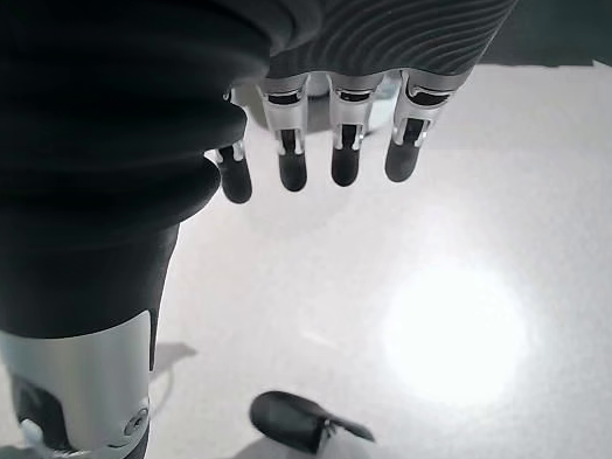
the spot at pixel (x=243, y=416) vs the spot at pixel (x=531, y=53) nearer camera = The spot at pixel (x=243, y=416).
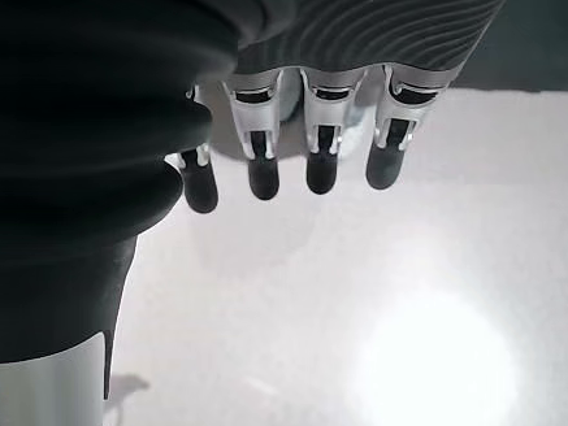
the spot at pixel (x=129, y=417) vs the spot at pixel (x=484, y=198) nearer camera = The spot at pixel (x=129, y=417).
